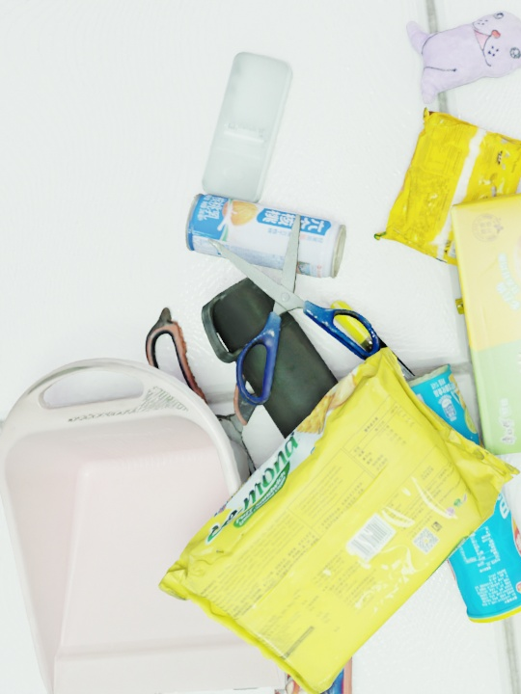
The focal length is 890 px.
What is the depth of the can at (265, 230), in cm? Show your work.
Edges: (187, 219), (343, 251)
True size across the view ~ 14.1 cm
Size in the image = sqrt((343 - 187)**2 + (251 - 219)**2) = 159 px
Depth = focal length * true size / size in the image = 890 * 14.1 / 159 = 78.9 cm
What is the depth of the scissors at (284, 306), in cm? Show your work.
Edges: (299, 217), (362, 359)
True size across the view ~ 12.7 cm
Size in the image = sqrt((362 - 299)**2 + (359 - 217)**2) = 155 px
Depth = focal length * true size / size in the image = 890 * 12.7 / 155 = 72.9 cm
